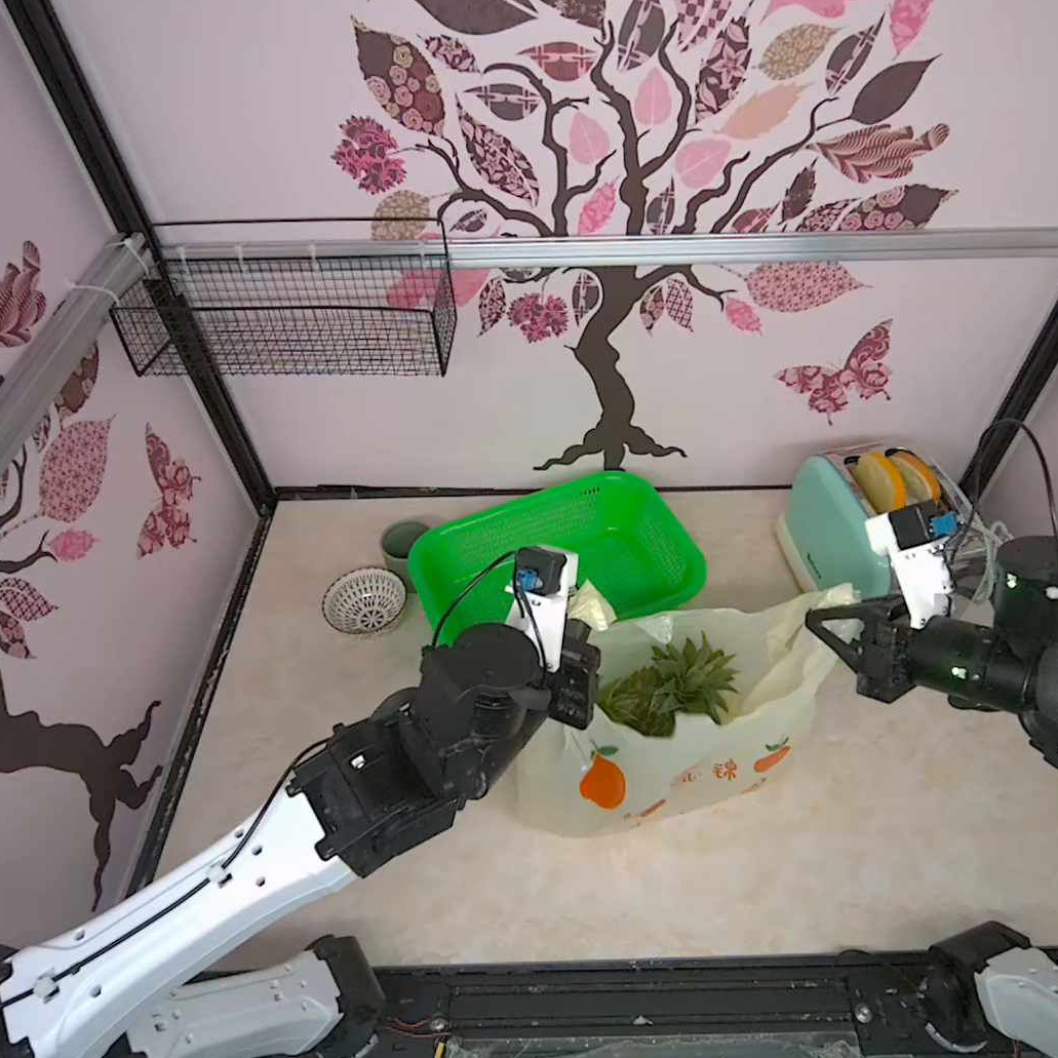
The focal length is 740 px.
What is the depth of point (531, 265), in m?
0.985
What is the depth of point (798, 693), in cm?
67.3
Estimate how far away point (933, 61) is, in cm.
80.3
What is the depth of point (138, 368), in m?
0.867
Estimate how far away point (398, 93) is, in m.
0.822
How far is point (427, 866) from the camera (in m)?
0.858
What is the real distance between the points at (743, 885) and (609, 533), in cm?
53.7
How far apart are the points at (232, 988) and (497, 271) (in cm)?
83.9
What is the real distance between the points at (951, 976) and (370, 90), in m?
1.061
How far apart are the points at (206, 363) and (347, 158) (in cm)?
36.2
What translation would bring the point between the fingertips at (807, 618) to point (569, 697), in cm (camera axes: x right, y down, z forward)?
-20.7, 5.6, -7.1
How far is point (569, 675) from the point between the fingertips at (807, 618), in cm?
22.6
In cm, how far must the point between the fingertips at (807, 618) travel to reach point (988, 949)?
33.6
